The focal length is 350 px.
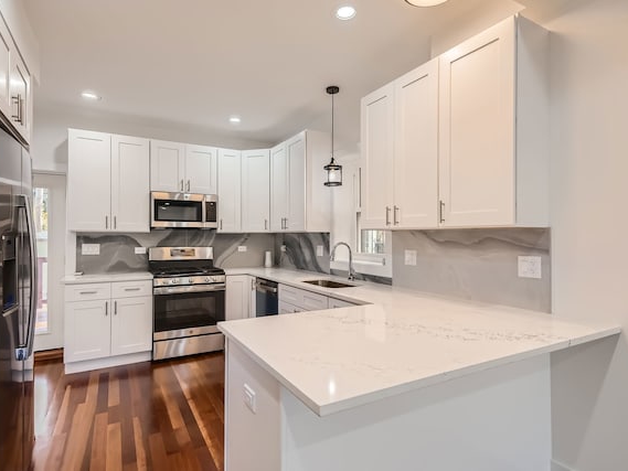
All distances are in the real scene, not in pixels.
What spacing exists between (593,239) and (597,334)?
444 mm

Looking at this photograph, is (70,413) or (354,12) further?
(70,413)

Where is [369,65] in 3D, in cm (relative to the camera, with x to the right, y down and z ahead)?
(43, -134, 277)

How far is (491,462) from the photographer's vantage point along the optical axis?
1.57 metres

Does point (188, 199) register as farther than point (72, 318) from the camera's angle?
Yes

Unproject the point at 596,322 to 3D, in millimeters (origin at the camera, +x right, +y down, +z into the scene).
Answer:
(1311, 405, 1662)

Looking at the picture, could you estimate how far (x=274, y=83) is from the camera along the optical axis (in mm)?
3069

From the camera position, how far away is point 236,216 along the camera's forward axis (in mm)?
4370

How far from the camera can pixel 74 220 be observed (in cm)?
346

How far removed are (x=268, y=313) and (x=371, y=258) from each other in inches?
50.0

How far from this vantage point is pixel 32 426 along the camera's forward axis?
1.98 metres

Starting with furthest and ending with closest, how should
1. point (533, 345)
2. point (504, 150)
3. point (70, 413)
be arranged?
point (70, 413), point (504, 150), point (533, 345)

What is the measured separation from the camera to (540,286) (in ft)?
6.17

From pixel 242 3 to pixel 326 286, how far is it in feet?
7.92

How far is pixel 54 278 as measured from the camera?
383cm

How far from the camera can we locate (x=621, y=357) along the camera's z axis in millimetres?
1599

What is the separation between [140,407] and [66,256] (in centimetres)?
207

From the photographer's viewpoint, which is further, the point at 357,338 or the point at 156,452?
the point at 156,452

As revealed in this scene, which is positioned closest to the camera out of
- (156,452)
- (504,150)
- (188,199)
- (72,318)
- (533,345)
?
(533,345)

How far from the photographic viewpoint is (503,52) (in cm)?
172

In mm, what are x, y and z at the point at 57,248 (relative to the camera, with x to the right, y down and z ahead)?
(-2882, 148, 3837)

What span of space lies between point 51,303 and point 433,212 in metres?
4.17

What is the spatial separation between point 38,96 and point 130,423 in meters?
3.11
